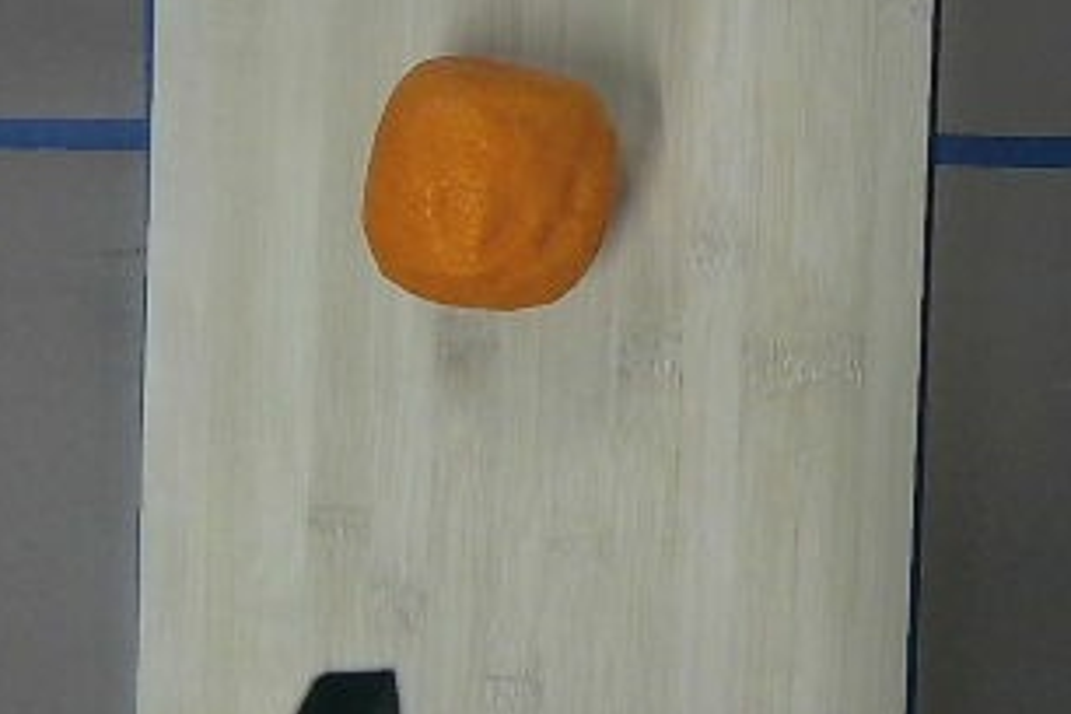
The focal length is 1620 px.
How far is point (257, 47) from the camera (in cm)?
51.4
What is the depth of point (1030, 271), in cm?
51.9
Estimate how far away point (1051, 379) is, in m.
0.52
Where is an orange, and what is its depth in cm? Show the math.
Position in the image: (495, 173)
Edges: (369, 161), (609, 209)
Apparent size = √((609 − 369)² + (209 − 161)²) = 245 px
Actual size ≈ 6.9 cm
Distance from the camera = focal length × actual size / apparent size = 1620 × 6.9 / 245 = 45.6 cm
